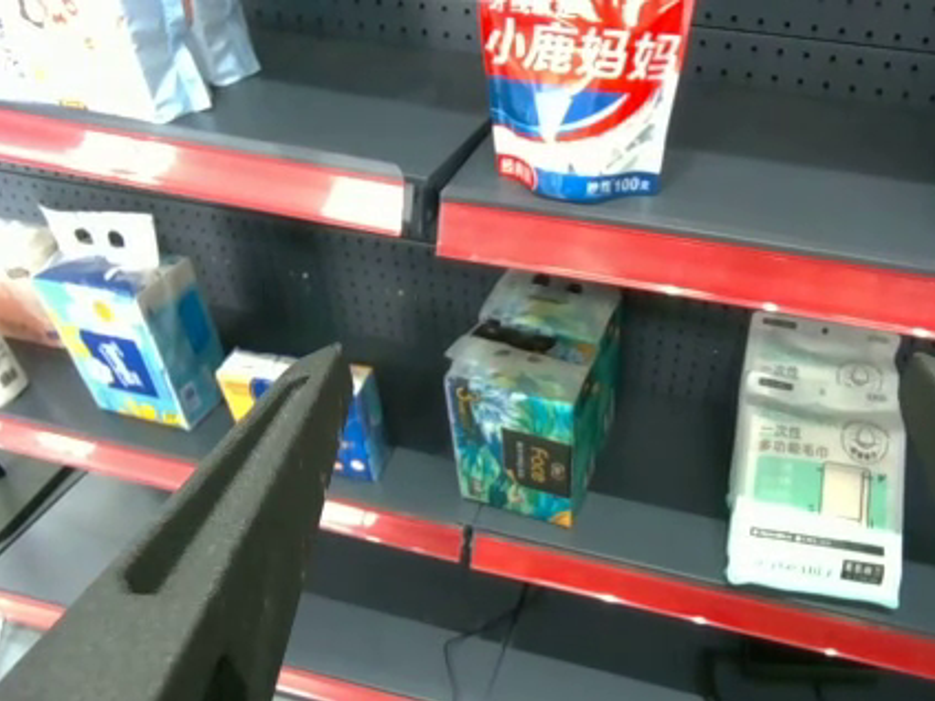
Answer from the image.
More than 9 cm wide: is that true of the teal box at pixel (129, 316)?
Yes.
